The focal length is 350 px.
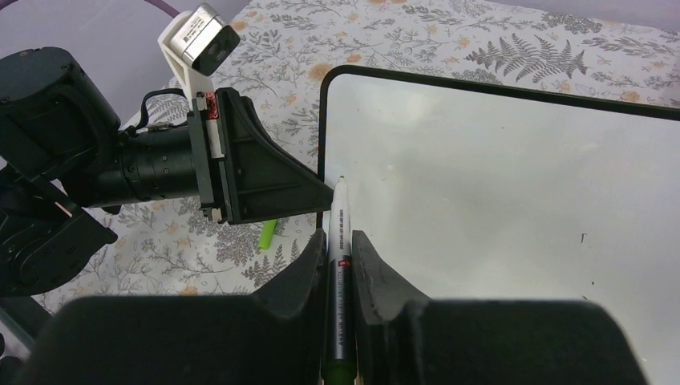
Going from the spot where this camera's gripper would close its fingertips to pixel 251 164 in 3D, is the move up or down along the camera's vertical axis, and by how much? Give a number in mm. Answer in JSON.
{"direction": "up", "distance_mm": 41}

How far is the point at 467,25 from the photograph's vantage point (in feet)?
1.756

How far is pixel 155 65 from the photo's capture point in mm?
604

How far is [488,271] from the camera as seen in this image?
258 mm

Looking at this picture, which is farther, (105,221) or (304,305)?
(105,221)

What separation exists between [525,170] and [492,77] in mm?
308

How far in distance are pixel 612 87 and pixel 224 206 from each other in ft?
1.600

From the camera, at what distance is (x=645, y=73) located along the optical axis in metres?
0.437

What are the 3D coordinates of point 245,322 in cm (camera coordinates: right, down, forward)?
(-1.0, 1.3, 3.6)

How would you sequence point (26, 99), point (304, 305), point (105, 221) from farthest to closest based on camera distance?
point (105, 221) > point (26, 99) > point (304, 305)

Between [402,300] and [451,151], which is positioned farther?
[451,151]

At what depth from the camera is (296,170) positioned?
255 millimetres

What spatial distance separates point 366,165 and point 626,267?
0.182m

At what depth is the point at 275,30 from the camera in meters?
0.607

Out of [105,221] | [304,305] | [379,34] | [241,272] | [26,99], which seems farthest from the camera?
[379,34]

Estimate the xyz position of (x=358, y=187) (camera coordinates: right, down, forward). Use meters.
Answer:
(0.012, -0.007, 0.276)

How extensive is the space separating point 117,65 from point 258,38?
0.754ft

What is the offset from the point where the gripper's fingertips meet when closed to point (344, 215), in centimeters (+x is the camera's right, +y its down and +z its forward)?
(0.1, -0.9, 1.8)

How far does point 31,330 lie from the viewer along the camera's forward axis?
1.288ft

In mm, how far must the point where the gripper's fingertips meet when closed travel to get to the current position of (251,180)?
121

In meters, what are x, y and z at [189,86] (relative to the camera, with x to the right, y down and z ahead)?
(-0.105, -0.076, 0.236)

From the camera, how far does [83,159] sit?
22.9 cm

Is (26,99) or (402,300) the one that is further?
(26,99)

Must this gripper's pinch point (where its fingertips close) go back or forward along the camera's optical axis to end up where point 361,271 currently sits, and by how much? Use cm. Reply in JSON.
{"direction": "back", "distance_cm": 5.1}

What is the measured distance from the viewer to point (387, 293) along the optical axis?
0.269ft

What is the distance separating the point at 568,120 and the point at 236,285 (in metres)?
0.339
